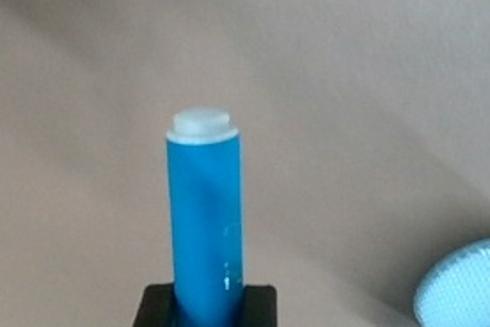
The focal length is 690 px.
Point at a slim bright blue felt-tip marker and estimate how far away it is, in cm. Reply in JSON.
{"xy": [205, 162], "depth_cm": 13.6}
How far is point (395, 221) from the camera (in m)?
0.32
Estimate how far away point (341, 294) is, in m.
0.34
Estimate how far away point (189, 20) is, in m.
0.25
